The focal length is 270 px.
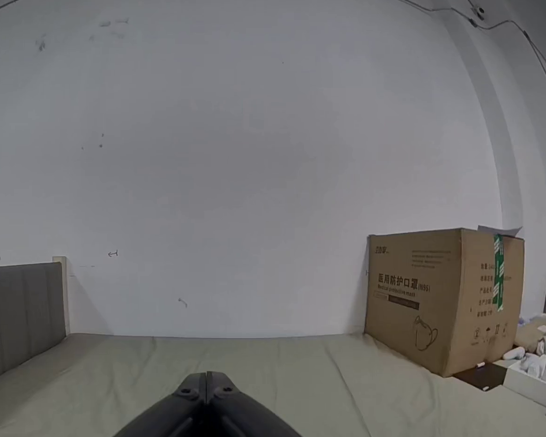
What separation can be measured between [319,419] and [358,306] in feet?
2.84

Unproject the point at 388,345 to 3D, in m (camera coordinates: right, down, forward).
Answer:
(0.553, 0.532, 1.060)

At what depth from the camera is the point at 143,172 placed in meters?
1.14

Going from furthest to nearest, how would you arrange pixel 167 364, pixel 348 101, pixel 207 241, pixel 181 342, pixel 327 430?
pixel 348 101 → pixel 207 241 → pixel 181 342 → pixel 167 364 → pixel 327 430

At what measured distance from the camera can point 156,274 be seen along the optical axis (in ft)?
3.58

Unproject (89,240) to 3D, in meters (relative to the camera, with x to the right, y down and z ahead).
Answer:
(-0.844, 0.076, 1.033)

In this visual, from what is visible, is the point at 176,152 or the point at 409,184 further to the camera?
the point at 409,184

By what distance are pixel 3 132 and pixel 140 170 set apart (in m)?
0.99

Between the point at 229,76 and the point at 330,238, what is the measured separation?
98.4 cm

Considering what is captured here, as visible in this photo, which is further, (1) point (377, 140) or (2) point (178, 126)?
(1) point (377, 140)

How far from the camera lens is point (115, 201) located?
1.09 m

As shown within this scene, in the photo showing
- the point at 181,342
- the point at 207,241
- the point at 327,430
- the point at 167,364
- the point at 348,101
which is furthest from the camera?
the point at 348,101

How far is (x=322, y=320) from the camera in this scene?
1.25m

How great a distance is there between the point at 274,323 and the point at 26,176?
1510 millimetres

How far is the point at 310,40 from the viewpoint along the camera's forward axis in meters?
1.48

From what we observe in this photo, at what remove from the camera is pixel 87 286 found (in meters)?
1.00

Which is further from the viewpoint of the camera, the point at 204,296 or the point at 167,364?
the point at 204,296

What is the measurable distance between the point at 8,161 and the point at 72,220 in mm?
615

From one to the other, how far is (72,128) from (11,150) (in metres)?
0.43

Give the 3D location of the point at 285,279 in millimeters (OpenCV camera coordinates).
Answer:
(63, 281, 1232)

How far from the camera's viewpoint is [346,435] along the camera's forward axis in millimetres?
440

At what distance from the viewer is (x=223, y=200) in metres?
1.21

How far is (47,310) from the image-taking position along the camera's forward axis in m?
0.76
